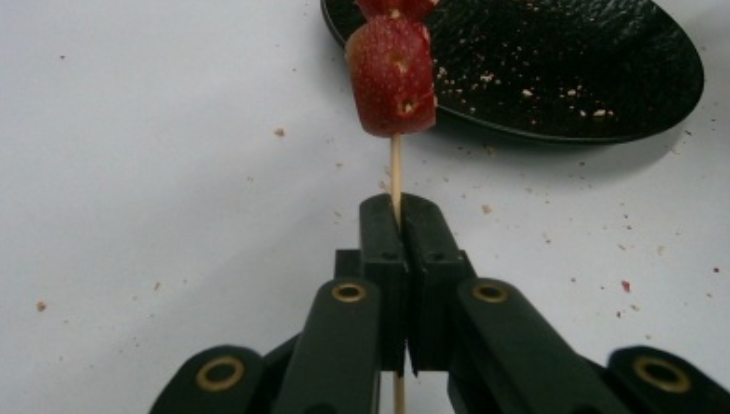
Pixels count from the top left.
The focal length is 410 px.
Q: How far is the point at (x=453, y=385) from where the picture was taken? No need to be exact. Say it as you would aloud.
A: three inches
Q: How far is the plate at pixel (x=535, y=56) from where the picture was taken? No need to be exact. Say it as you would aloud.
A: nine inches
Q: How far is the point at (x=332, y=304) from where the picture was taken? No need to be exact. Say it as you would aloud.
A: three inches
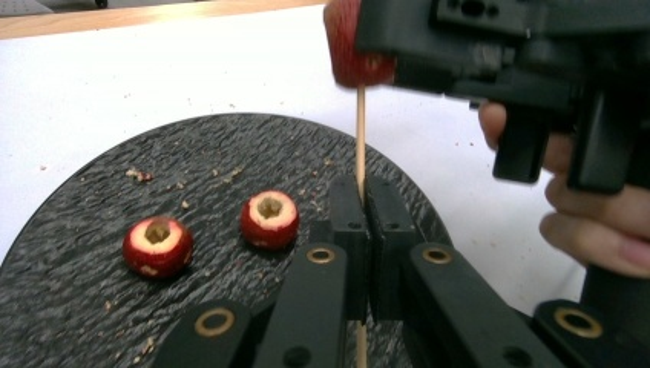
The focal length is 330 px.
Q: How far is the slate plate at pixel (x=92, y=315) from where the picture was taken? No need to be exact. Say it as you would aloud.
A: five inches
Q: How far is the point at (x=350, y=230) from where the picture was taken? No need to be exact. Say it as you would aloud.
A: three inches
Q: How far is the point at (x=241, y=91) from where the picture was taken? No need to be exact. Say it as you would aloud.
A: eleven inches
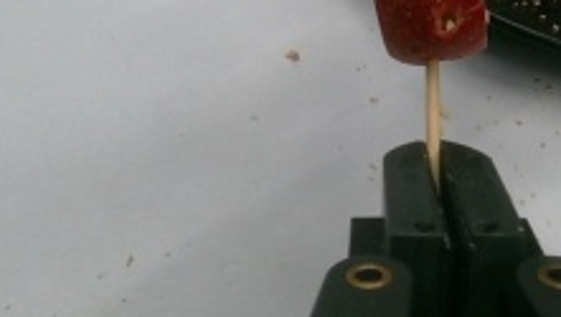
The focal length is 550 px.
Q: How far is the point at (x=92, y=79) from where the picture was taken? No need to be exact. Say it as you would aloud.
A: seven inches
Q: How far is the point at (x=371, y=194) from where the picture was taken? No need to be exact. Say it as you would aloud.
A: six inches
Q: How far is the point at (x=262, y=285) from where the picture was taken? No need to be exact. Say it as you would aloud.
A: five inches
